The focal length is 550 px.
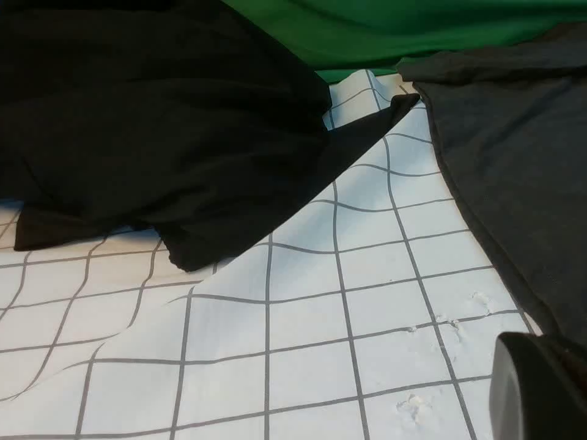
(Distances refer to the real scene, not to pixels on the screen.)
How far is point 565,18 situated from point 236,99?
0.388m

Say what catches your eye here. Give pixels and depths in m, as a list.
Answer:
- crumpled black garment (119,122): 0.395 m

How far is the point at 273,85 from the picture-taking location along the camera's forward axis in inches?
17.80

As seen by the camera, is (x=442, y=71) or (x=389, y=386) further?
(x=442, y=71)

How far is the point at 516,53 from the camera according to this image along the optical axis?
1.757ft

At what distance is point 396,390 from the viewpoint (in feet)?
0.886

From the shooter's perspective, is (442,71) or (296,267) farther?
(442,71)

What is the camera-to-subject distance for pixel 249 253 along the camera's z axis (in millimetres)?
356

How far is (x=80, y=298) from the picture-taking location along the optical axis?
37.4 cm

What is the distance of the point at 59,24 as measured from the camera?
1.446ft

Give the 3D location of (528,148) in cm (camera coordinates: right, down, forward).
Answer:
(18.3, -5.6, 42.2)

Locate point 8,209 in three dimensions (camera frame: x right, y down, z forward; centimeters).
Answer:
(-24.7, -0.9, 50.0)

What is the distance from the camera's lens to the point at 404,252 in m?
0.354

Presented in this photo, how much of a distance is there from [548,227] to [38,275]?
1.144 ft

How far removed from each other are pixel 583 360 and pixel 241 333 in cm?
23.7

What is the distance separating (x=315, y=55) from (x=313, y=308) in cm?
37.8

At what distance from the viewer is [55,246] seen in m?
0.428
